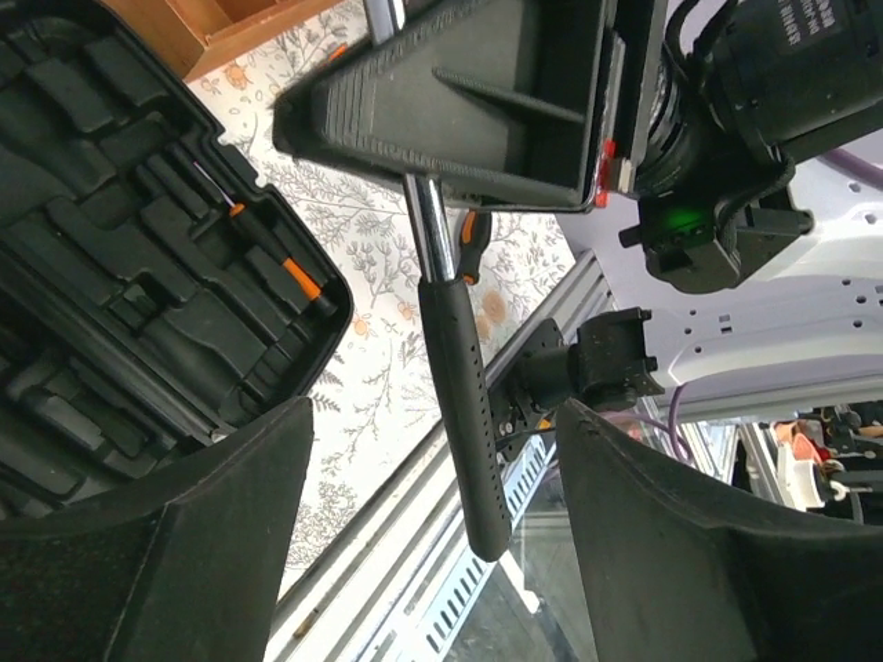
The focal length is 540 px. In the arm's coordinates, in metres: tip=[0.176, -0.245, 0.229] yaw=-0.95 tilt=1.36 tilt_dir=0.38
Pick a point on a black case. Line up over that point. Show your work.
Black case: at (155, 331)
Going straight down, the gripper lands at: (133, 475)
Error right in the picture ≈ -0.011 m (measured parallel to the ground, though from here the point appears right of the landing spot)
Error up in the picture ≈ 0.076 m
Picture right, in the arm's axes = (cos(yaw), sin(yaw)) = (cos(-0.95), sin(-0.95)) = (0.582, -0.813)
Picture up, in the arm's axes = (-sin(yaw), cos(yaw)) = (0.813, 0.582)
Move = error right × picture right + error up × picture up = -0.011 × (0.582, -0.813) + 0.076 × (0.813, 0.582) = (0.055, 0.053) m
Target = tip + move = (0.176, -0.245) + (0.055, 0.053) = (0.231, -0.192) m
Distance to move = √(0.055² + 0.053²) = 0.076 m
Lined up to begin with (within 0.02 m)? 0.076 ≥ 0.02, so no
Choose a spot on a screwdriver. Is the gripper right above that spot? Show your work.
Screwdriver: at (246, 224)
Going straight down, the gripper lands at: (133, 475)
Error right in the picture ≈ 0.026 m
Error up in the picture ≈ 0.158 m
Picture right, in the arm's axes = (cos(yaw), sin(yaw)) = (cos(-0.95), sin(-0.95)) = (0.582, -0.813)
Picture up, in the arm's axes = (-sin(yaw), cos(yaw)) = (0.813, 0.582)
Move = error right × picture right + error up × picture up = 0.026 × (0.582, -0.813) + 0.158 × (0.813, 0.582) = (0.144, 0.071) m
Target = tip + move = (0.176, -0.245) + (0.144, 0.071) = (0.320, -0.174) m
Distance to move = √(0.144² + 0.071²) = 0.161 m
Lined up (within 0.02 m)? 0.161 ≥ 0.02, so no
